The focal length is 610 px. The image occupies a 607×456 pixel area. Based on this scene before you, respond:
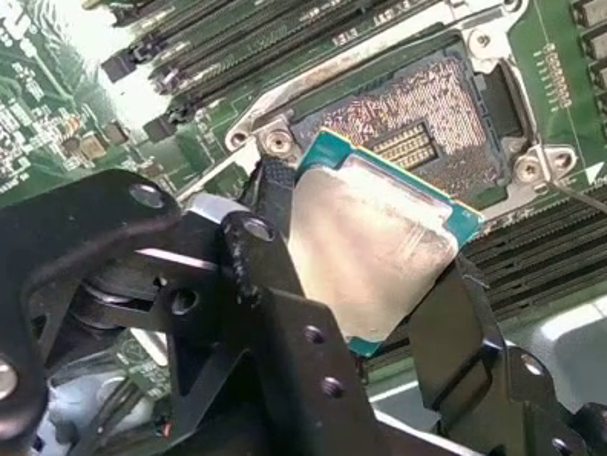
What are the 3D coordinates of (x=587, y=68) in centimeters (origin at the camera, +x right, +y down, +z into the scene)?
(8.9, -5.0, 19.1)

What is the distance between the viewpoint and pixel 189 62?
19.0 centimetres

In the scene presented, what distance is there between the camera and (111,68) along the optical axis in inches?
6.98

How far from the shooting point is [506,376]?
10.9 centimetres

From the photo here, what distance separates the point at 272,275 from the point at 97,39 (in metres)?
0.126

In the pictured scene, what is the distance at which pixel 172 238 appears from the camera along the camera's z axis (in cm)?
10.6

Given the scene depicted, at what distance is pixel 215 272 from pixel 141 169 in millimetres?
116

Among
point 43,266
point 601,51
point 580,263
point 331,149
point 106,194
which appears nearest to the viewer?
point 43,266

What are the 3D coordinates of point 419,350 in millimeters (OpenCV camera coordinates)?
(27, 29, 141)

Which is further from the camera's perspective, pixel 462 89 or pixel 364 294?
pixel 462 89

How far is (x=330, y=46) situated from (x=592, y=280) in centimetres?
13.1

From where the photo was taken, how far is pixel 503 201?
0.213m

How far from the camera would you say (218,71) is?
19.3 centimetres

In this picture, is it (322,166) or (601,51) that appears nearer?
(322,166)

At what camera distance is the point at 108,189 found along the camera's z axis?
0.101 metres

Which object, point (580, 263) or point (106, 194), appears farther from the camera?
point (580, 263)

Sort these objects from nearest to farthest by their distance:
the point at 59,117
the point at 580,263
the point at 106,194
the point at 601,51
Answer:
the point at 106,194, the point at 601,51, the point at 59,117, the point at 580,263

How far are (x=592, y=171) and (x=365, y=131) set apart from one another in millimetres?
81

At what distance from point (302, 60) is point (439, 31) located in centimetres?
4.2

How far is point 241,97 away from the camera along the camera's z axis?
198mm

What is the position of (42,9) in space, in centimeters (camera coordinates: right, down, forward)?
(-7.7, -6.4, 18.7)

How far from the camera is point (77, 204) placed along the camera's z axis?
94 millimetres

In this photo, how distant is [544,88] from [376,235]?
93 mm
